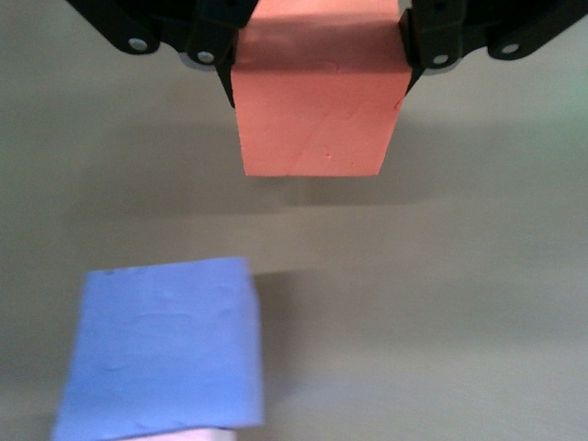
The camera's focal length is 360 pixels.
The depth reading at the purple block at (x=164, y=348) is 5.1 in.
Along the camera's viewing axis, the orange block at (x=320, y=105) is 5.1 in out.
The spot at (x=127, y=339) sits 5.3 in from the camera.
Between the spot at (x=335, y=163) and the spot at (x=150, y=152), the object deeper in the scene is the spot at (x=150, y=152).
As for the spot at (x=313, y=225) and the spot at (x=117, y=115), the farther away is the spot at (x=117, y=115).
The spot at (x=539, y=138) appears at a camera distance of 10.1 in.
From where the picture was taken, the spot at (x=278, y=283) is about 7.8 in away.
